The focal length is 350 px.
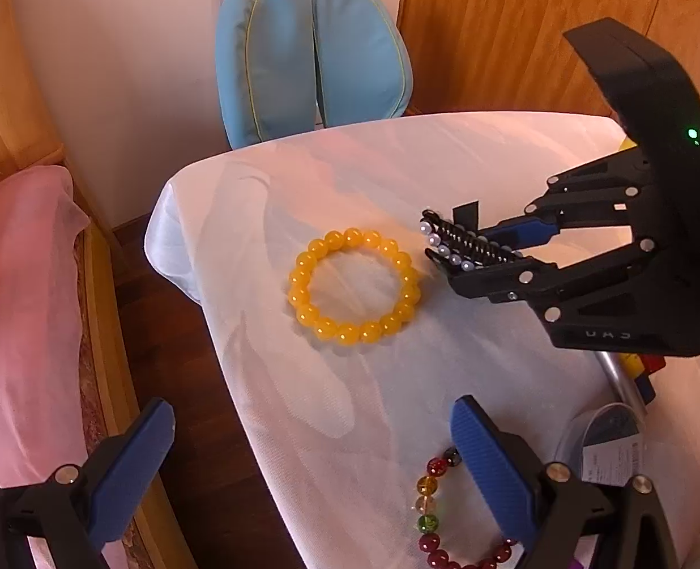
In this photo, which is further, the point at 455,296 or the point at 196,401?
the point at 196,401

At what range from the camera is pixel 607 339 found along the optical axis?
0.102 m

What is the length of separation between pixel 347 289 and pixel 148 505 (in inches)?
24.09

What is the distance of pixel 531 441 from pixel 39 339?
596 mm

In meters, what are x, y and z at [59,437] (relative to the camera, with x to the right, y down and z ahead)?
(-0.389, 0.205, 0.312)

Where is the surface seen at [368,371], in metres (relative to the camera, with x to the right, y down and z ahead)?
(0.010, 0.043, 0.171)

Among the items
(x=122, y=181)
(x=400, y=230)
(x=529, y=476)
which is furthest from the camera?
(x=122, y=181)

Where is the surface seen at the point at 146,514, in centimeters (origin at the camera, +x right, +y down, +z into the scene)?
(-35.6, 41.5, 44.3)

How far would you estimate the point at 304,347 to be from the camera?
173 mm

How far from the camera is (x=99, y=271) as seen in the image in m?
0.737

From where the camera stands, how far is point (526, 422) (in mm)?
163

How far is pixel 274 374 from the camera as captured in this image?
0.163 meters

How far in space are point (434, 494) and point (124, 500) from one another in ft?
0.434

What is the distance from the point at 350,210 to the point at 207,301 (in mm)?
111

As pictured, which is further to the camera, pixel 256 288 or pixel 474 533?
pixel 256 288

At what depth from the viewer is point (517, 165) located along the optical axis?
0.299 m

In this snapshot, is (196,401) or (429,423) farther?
(196,401)

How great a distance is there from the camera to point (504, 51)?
66.8cm

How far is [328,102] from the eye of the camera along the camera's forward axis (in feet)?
2.207

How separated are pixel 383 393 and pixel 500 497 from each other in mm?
95

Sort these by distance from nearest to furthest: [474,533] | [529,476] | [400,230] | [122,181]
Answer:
[529,476] < [474,533] < [400,230] < [122,181]

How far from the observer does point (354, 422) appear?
15.5cm

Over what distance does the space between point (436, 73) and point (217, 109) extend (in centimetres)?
67.5
